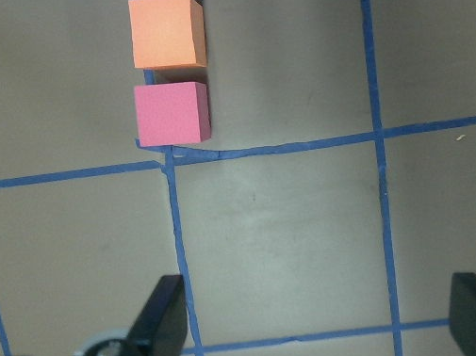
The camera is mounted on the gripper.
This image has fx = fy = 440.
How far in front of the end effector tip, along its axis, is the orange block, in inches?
10.9 inches
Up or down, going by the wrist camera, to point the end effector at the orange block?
up
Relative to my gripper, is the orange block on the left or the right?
left
